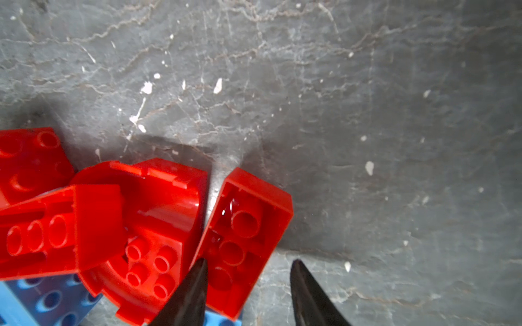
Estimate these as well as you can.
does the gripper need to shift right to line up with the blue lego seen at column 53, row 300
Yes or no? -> no
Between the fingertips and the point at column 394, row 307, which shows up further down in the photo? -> the point at column 394, row 307
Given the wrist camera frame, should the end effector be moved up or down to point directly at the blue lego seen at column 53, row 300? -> down
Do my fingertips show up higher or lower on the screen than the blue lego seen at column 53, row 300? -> higher
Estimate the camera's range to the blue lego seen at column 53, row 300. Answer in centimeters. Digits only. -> 10.6
